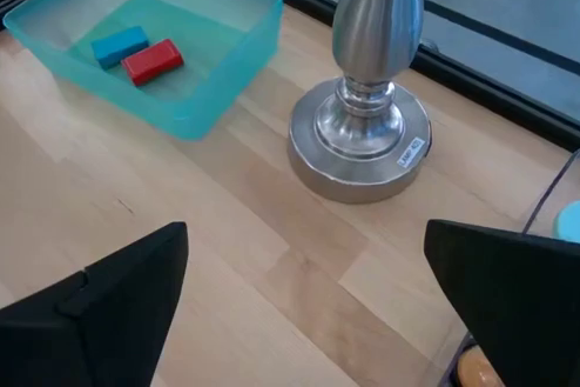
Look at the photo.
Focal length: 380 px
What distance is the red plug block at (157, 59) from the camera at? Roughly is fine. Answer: Around 43 centimetres.
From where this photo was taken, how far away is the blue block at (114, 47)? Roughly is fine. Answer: Its depth is about 44 centimetres.
